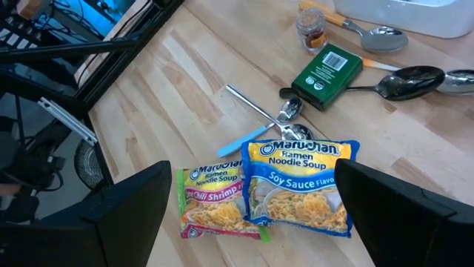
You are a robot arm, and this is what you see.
Q1. How wide do my fingers need to spread to hold the green box @ (333, 70)? Report lengths in centimetres. Number only.
A1. 8.4

